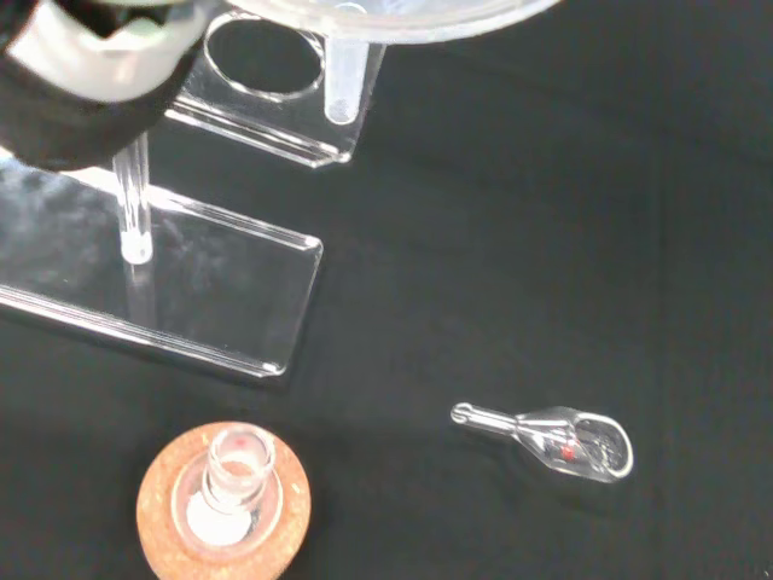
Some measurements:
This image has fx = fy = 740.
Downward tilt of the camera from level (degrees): 57
